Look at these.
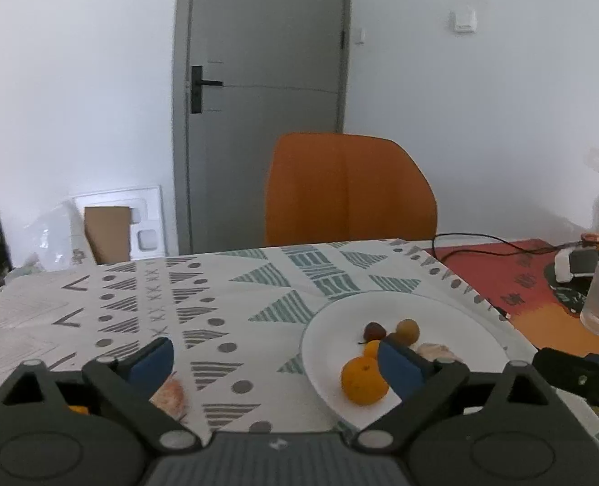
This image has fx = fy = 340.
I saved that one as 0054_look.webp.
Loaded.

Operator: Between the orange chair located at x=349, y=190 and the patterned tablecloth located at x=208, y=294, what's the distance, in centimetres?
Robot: about 53.8 cm
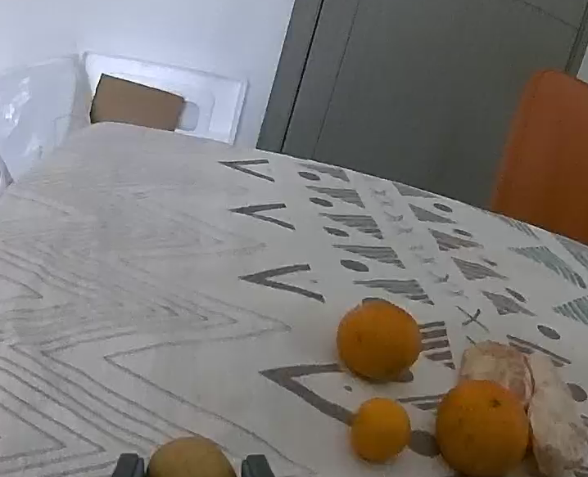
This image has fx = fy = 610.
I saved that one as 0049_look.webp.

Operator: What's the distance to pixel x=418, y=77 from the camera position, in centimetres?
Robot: about 168.9 cm
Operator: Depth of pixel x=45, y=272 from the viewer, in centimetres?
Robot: about 27.2 cm
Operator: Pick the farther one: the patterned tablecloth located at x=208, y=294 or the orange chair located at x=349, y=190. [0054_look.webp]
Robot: the orange chair
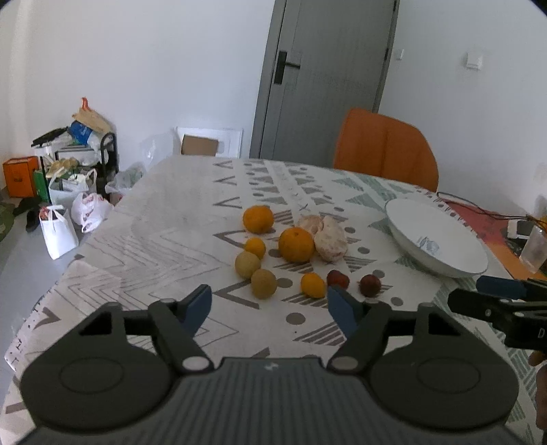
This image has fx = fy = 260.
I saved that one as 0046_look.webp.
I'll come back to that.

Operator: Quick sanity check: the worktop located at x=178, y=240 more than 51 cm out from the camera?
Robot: no
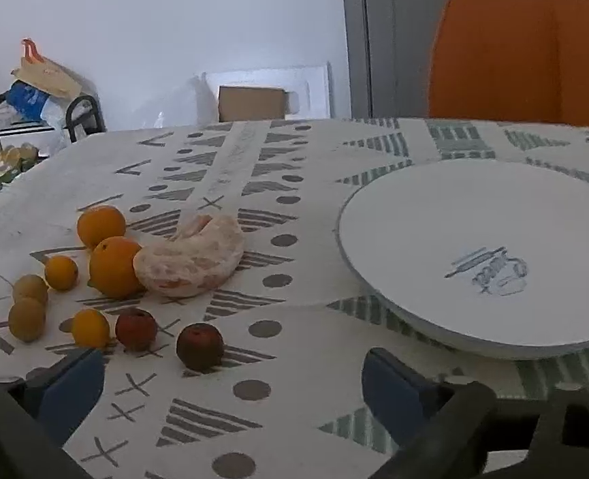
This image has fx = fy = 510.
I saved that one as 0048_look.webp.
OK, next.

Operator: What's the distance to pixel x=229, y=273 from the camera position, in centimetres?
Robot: about 32.8 cm
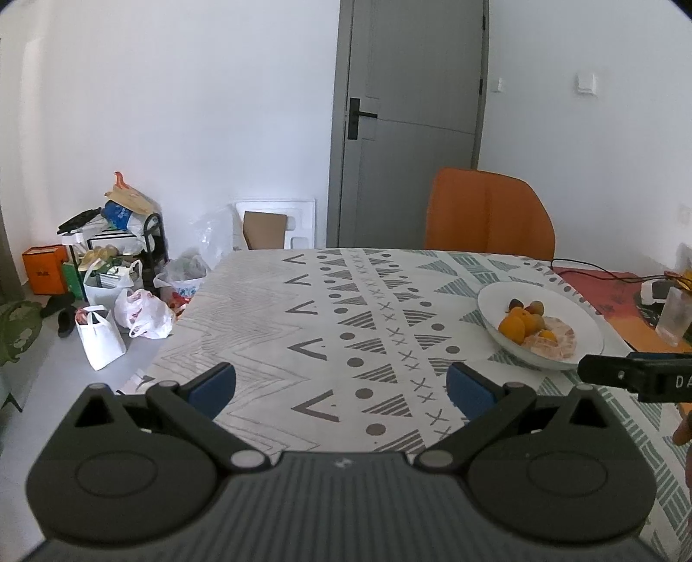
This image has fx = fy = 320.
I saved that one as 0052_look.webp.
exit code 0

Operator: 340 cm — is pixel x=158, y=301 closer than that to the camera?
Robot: yes
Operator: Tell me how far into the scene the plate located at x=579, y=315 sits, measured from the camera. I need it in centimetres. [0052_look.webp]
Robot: about 40.2 cm
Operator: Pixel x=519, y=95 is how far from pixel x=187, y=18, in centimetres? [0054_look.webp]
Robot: about 137.7 cm
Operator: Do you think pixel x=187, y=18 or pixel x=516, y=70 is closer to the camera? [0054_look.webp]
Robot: pixel x=516, y=70
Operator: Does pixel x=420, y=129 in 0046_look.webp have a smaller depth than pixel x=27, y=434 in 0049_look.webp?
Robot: no
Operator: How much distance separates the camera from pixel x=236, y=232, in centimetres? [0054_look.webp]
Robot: about 175.4 cm
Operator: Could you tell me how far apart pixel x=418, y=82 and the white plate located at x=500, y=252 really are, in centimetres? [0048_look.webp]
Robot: about 147.6 cm
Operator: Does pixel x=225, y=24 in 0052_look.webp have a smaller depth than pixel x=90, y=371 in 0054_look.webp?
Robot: no
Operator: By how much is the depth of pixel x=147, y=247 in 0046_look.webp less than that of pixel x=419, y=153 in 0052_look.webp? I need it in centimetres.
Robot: 140.8 cm
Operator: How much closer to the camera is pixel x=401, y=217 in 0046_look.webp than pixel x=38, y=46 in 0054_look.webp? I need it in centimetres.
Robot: 61.3 cm
